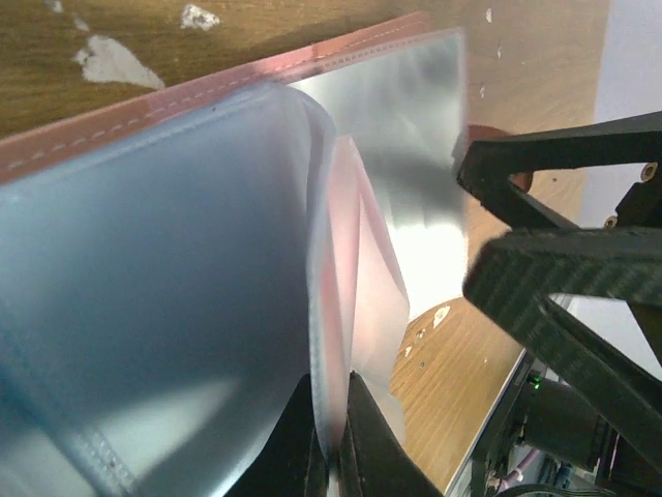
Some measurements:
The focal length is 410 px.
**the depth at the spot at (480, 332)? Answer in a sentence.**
Its depth is about 10.2 inches.

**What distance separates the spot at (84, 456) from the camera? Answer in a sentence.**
It's 2.5 inches away.

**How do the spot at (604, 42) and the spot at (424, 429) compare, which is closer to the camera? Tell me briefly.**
Going with the spot at (424, 429).

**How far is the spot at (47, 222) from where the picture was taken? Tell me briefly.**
Somewhere near 2.2 inches.

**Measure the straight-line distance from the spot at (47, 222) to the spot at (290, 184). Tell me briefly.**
Approximately 1.8 inches.

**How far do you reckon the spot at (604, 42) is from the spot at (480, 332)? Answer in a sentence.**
I'd say 14.6 inches.

